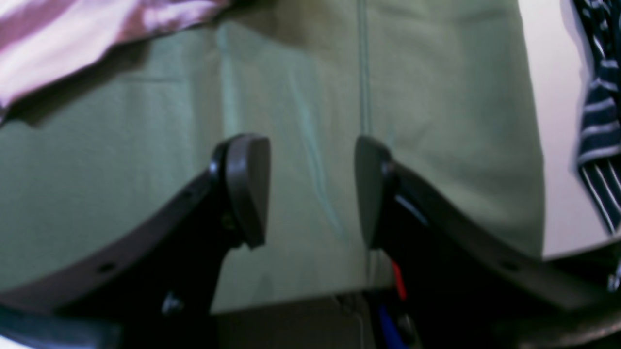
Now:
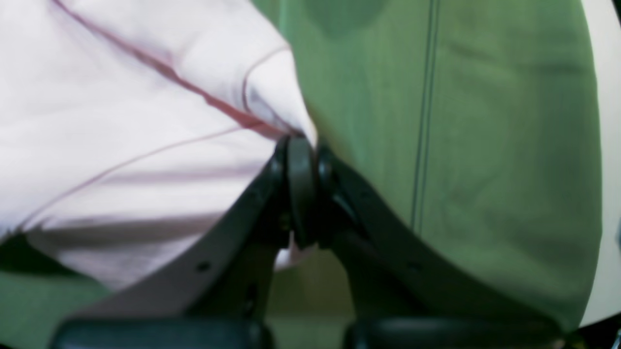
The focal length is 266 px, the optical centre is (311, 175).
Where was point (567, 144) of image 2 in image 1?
[499, 84]
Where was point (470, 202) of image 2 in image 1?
[415, 146]
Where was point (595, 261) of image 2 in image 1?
[538, 187]
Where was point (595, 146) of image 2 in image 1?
[524, 83]
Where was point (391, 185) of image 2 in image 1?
[339, 137]
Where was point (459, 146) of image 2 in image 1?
[399, 95]
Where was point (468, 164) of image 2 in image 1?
[410, 111]
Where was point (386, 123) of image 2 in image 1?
[327, 81]
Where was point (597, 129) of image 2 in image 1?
[525, 67]
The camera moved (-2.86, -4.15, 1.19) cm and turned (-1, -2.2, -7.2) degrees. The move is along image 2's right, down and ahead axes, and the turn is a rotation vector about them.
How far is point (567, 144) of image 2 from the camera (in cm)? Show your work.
Same point in image 1: (499, 84)
Lens distortion: small
With the camera's turn undone = (499, 84) rotated by (1, 2.2, 7.2) degrees = (527, 102)
Shift in y = 102 − 144 = -42 px
Pixels from centre = 102 − 175 = -73 px
Depth = (focal length × move down − pixels from centre × move ahead) ÷ shift = (266 × (-4.15) − (-73) × 1.19) ÷ (-42) = (-1103.9 − (-86.87)) ÷ (-42) = -1017.03 ÷ (-42) = 24.2 cm
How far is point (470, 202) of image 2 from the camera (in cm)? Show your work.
Same point in image 1: (415, 146)
Lens distortion: small
With the camera's turn undone = (415, 146) rotated by (1, 2.2, 7.2) degrees = (430, 155)
Shift in y = 155 − 202 = -47 px
Pixels from centre = 155 − 175 = -20 px
Depth = (focal length × move down − pixels from centre × move ahead) ÷ shift = (266 × (-4.15) − (-20) × 1.19) ÷ (-47) = (-1103.9 − (-23.8)) ÷ (-47) = -1080.1 ÷ (-47) = 23.0 cm
